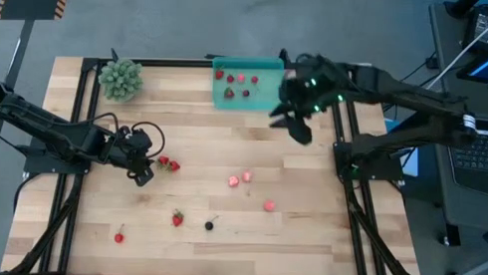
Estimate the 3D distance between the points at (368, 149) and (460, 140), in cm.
23.1
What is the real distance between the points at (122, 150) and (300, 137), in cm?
41.6
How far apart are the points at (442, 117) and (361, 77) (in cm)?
19.0
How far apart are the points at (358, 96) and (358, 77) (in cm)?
4.1
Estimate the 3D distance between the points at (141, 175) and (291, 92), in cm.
45.0
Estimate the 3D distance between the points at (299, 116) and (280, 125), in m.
0.06
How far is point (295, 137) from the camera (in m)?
0.72
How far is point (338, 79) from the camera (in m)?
0.67
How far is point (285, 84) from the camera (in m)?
0.73
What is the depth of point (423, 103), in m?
0.64
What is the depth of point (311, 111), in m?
0.74
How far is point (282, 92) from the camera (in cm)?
73.2
